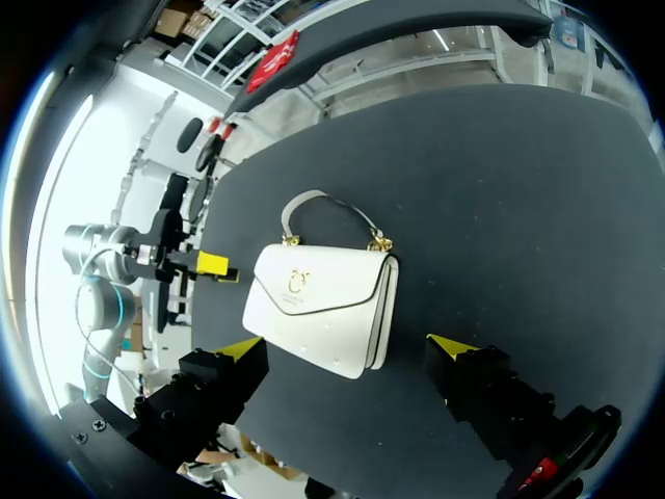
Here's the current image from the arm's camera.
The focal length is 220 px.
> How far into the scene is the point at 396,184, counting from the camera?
28 cm
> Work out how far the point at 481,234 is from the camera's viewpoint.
21 cm
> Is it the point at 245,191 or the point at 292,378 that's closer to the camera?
The point at 292,378
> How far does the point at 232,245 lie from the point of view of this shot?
46 cm
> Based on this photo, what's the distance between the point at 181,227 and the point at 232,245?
18 cm
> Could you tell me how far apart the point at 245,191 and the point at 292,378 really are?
43 cm
